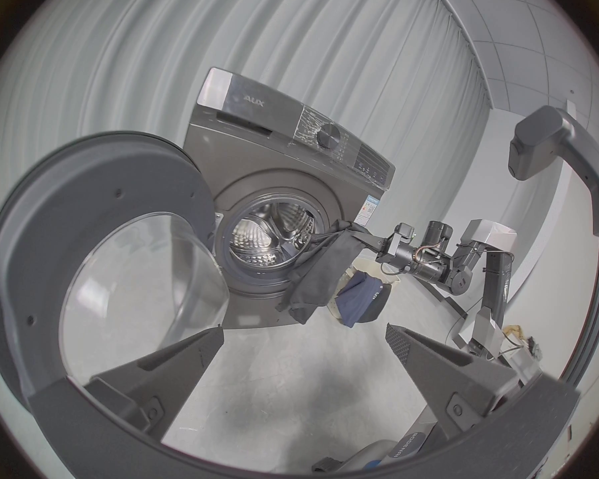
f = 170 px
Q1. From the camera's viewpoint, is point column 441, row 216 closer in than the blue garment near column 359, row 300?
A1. No

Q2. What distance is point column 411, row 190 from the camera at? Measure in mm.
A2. Approximately 1374 mm.

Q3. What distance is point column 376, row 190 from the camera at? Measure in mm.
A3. 527 mm.

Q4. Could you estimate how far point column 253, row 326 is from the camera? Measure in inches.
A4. Looks like 27.3 in.

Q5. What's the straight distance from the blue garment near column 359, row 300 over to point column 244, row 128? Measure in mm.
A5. About 856 mm.

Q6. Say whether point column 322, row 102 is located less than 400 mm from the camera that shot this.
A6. No

